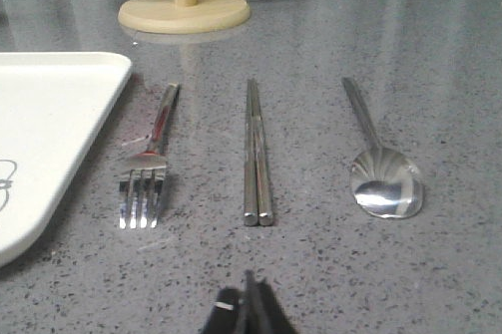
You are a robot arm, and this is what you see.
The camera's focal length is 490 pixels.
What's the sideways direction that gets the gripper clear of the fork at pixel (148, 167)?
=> right
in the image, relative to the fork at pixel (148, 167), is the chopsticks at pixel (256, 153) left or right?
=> right
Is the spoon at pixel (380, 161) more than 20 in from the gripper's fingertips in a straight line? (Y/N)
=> N
